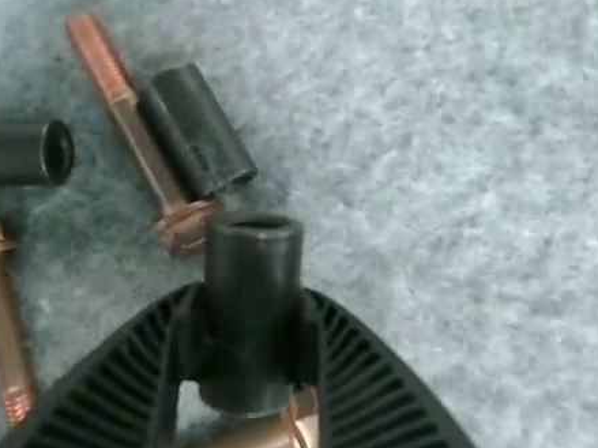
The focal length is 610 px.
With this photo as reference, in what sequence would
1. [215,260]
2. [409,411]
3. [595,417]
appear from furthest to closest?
[595,417] > [215,260] > [409,411]

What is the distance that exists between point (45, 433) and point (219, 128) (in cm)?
9.5

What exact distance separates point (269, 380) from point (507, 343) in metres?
0.076

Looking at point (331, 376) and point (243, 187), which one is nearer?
point (331, 376)

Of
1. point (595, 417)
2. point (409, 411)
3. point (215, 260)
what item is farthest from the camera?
point (595, 417)

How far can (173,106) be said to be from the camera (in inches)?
6.12

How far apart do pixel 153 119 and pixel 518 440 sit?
0.123 meters

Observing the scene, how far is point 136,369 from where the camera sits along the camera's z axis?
0.090 metres

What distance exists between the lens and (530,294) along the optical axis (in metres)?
0.160

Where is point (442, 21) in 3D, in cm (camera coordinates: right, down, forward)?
(3.9, -5.5, 16.5)

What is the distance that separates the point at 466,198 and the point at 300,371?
0.244 ft

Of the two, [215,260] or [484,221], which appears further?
[484,221]

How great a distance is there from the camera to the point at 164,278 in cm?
16.7

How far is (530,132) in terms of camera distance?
0.162 metres

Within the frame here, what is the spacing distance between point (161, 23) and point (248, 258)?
9.5cm

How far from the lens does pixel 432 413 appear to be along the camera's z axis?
8.7 centimetres

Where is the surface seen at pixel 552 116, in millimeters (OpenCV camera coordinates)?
(66, -28, 162)

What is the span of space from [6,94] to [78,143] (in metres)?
0.026

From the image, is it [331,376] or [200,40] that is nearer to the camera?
[331,376]

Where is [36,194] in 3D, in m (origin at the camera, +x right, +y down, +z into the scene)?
(-0.073, -0.008, 0.170)

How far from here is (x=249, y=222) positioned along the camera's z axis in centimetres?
10.8

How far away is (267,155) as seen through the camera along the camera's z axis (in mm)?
166

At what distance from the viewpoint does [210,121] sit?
0.156 meters
